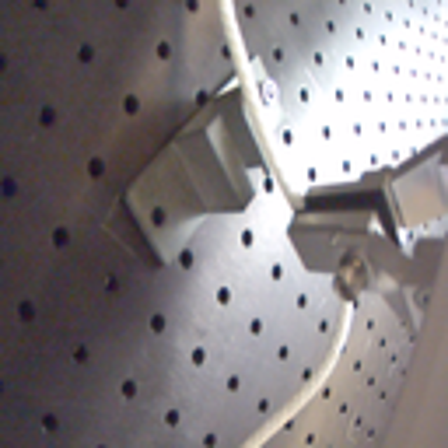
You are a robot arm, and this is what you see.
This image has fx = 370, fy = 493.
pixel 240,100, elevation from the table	3 cm.
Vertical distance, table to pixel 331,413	0 cm.
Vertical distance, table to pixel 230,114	2 cm.
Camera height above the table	14 cm.
